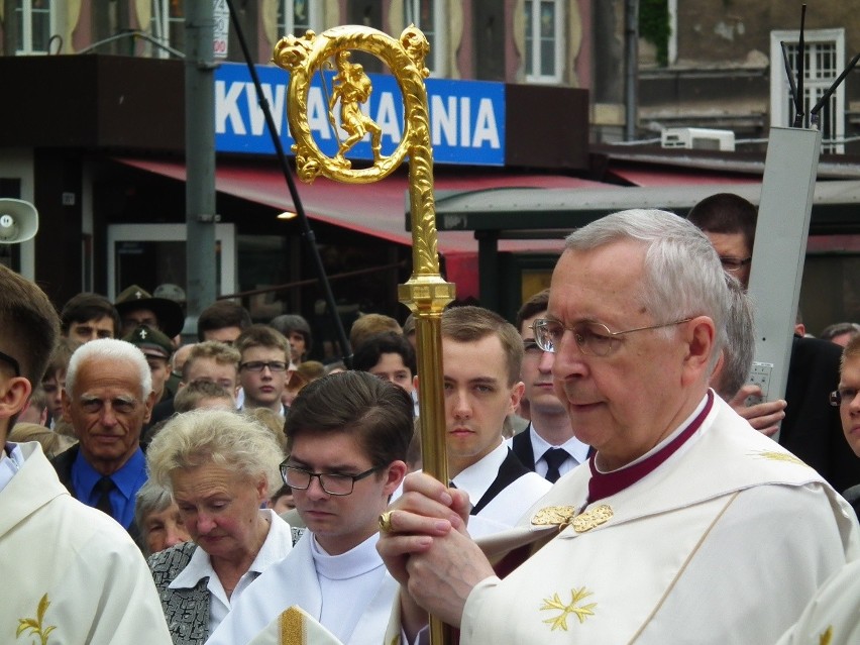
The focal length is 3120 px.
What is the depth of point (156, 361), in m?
15.334
